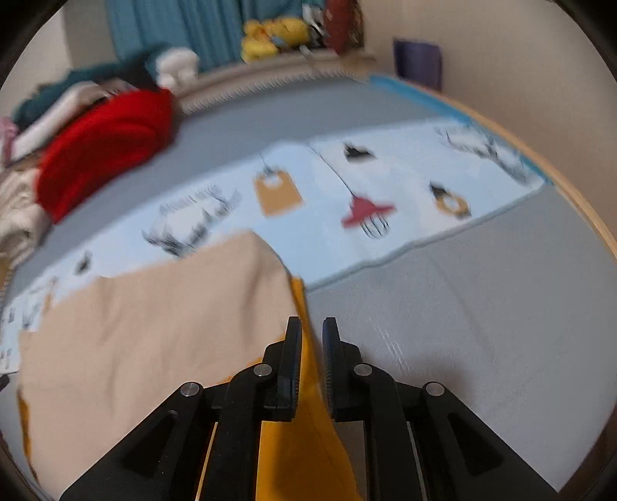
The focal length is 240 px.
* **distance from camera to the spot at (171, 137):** 26 inches
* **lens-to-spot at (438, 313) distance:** 8 inches
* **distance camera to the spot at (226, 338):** 8 inches
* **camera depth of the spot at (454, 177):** 13 inches
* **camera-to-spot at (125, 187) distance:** 20 inches
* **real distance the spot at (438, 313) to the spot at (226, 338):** 8 inches
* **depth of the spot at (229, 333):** 8 inches
